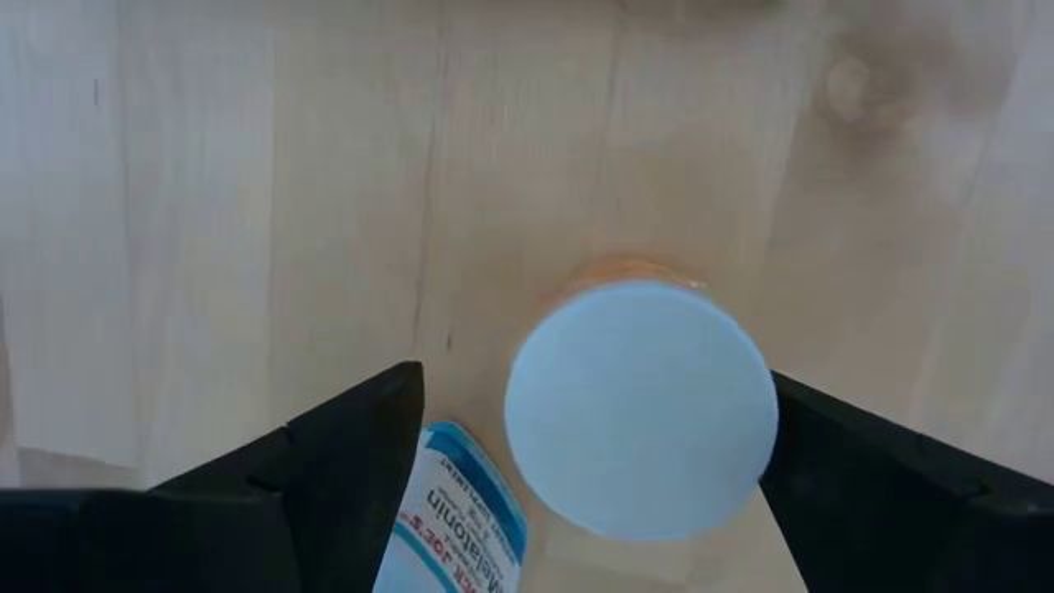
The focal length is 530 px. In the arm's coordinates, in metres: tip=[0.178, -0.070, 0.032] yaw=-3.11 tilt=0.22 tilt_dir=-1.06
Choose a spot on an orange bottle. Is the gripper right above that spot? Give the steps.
Orange bottle: pixel (641, 409)
Going straight down, the gripper lands at: (580, 394)
Offset right in the picture ≈ 0.010 m
Offset up in the picture ≈ 0.006 m (measured parallel to the ground, though from here the point appears below the landing spot)
Picture right, in the arm's axes = (cos(yaw), sin(yaw)) = (cos(-3.11), sin(-3.11)) = (-1.000, -0.032)
Picture up, in the arm's axes = (-sin(yaw), cos(yaw)) = (0.032, -1.000)
Move = offset right × picture right + offset up × picture up = 0.010 × (-1.000, -0.032) + 0.006 × (0.032, -1.000) = (-0.010, -0.006) m
New position = tip + move = (0.178, -0.070) + (-0.010, -0.006) = (0.168, -0.076) m
Length of the move = √((-0.010)² + (-0.006)²) = 0.012 m
Lined up (within 0.02 m)? 0.012 < 0.02, so yes
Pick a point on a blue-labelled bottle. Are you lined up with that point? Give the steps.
Blue-labelled bottle: pixel (453, 527)
Going straight down, the gripper lands at: (580, 394)
Offset right in the picture ≈ -0.031 m
Offset up in the picture ≈ -0.039 m
Picture right, in the arm's axes = (cos(yaw), sin(yaw)) = (cos(-3.11), sin(-3.11)) = (-1.000, -0.032)
Picture up, in the arm's axes = (-sin(yaw), cos(yaw)) = (0.032, -1.000)
Move = offset right × picture right + offset up × picture up = -0.031 × (-1.000, -0.032) + (-0.039) × (0.032, -1.000) = (0.030, 0.040) m
New position = tip + move = (0.178, -0.070) + (0.030, 0.040) = (0.208, -0.030) m
Length of the move = √(0.030² + 0.040²) = 0.050 m
Lined up (within 0.02 m)? 0.050 ≥ 0.02, so no
